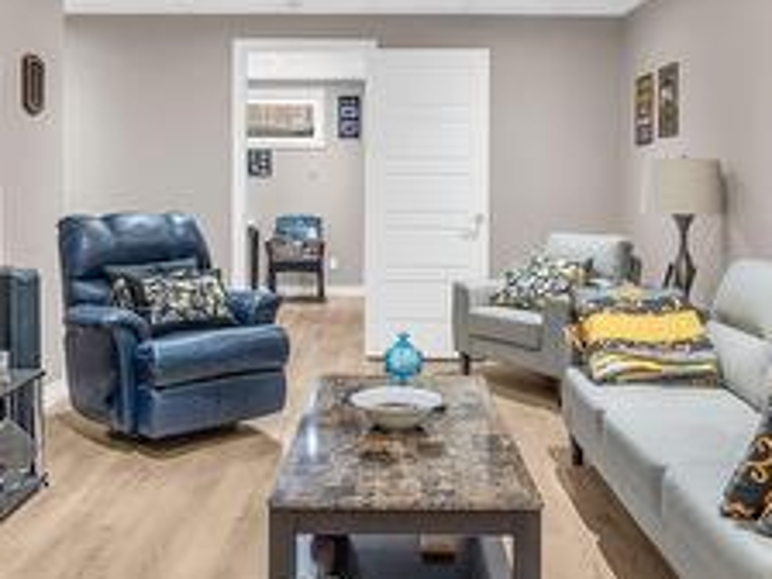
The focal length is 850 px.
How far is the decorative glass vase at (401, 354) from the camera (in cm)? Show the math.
Endpoints: (403, 331), (403, 383)
Actual size ≈ 18.4 cm
Size in the image = 383 - 331 = 52 px
Distance = focal length × actual size / size in the image = 850 × 18.4 / 52 = 300.8 cm
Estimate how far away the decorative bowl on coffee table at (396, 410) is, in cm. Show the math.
Endpoints: (348, 401), (444, 408)
Actual size ≈ 28.9 cm
Size in the image = √((444 - 348)² + (408 - 401)²) = 96 px
Distance = focal length × actual size / size in the image = 850 × 28.9 / 96 = 255.9 cm
